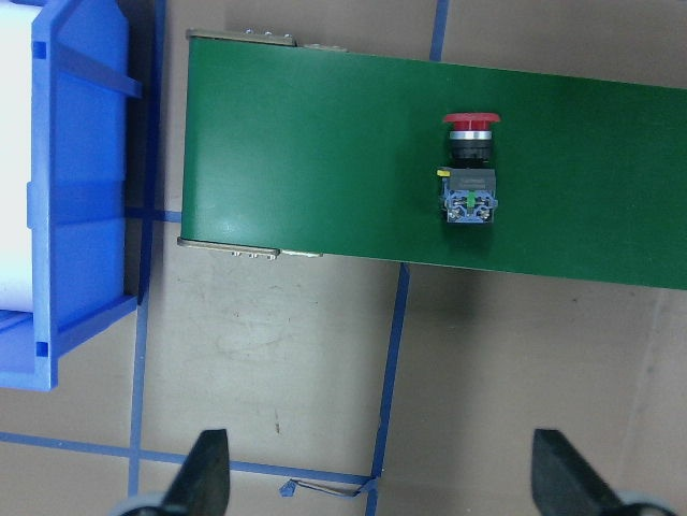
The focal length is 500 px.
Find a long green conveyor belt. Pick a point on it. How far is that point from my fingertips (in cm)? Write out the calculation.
Where the fingertips would meet: pixel (384, 438), depth ≈ 16.0 cm
Long green conveyor belt: pixel (316, 147), depth ≈ 37.8 cm
Forward = object depth − fingertip depth = 37.8 − 16.0 = 21.8 cm
Right of the fingertips ≈ -3.5 cm
Down from the fingertips ≈ -14.3 cm
Straight-line distance = √(forward² + right² + down²) = √(21.8² + (-3.5)² + (-14.3)²) = 26.3 cm
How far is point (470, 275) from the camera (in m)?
0.460
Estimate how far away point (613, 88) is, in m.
0.370
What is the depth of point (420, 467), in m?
0.491
